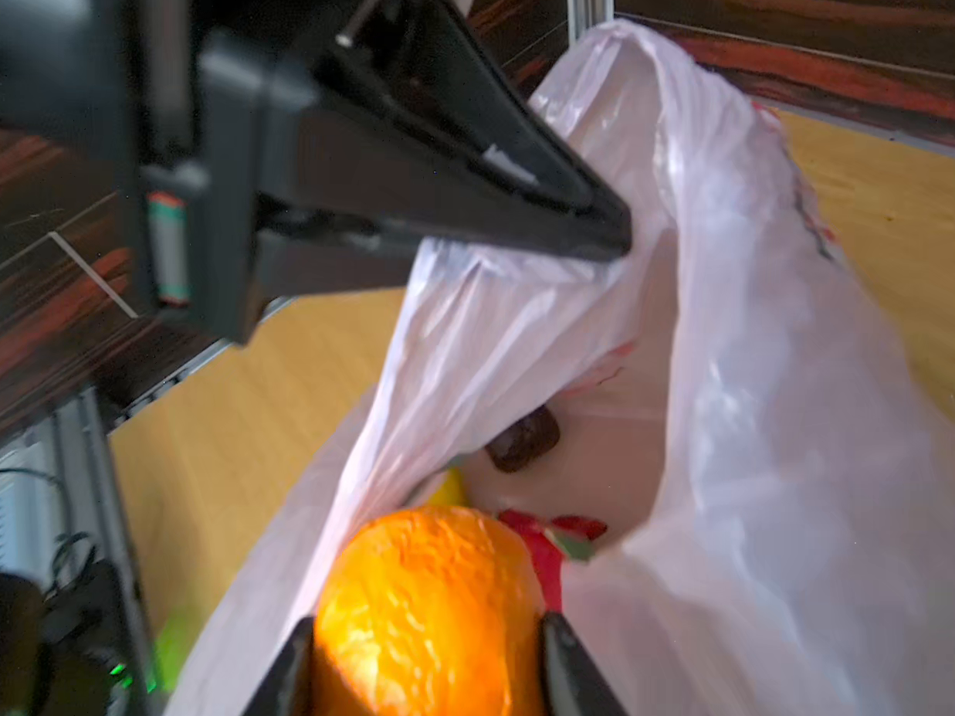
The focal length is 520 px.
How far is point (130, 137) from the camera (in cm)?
8.4
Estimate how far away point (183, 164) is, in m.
0.088
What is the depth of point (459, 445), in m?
0.116
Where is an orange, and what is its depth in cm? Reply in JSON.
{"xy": [422, 674], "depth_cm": 7.0}
